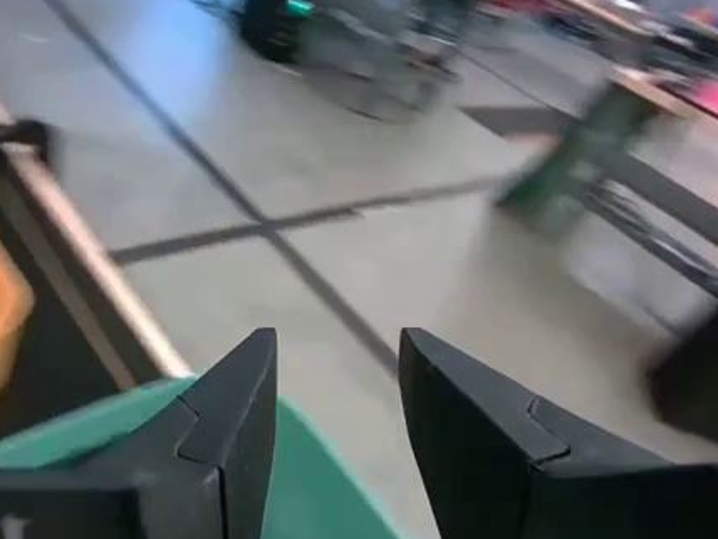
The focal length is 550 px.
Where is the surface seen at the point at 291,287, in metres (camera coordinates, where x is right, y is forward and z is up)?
(-0.230, 1.804, -0.060)

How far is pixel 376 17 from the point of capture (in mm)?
3047

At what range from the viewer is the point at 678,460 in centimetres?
189.7

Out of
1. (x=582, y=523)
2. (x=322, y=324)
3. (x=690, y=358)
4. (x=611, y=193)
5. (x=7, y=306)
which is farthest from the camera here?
(x=611, y=193)

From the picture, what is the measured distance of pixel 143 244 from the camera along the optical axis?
1.700 metres

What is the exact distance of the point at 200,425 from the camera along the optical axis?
65mm

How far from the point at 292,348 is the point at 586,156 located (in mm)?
1678

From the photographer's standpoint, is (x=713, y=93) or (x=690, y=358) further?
(x=713, y=93)

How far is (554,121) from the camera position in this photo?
14.149 ft

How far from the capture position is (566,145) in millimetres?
2617

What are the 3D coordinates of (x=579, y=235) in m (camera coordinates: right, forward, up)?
(1.122, 2.937, 0.175)

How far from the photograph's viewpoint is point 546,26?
5.892 metres

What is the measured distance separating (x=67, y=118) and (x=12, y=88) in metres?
0.293

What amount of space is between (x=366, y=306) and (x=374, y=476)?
25.12 inches

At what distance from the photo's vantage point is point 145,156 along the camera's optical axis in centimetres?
207.3

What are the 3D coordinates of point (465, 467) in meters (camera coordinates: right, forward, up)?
(0.015, 0.078, -0.028)

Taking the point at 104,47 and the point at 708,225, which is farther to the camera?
the point at 104,47

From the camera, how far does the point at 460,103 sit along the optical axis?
3946 millimetres

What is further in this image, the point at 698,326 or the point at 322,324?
the point at 698,326

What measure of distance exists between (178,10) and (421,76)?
1640 mm

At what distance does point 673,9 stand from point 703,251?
10.669 ft

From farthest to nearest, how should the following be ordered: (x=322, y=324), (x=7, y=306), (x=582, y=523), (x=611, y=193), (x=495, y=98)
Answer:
(x=495, y=98) > (x=611, y=193) > (x=322, y=324) > (x=7, y=306) > (x=582, y=523)

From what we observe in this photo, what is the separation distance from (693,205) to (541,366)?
2.878ft
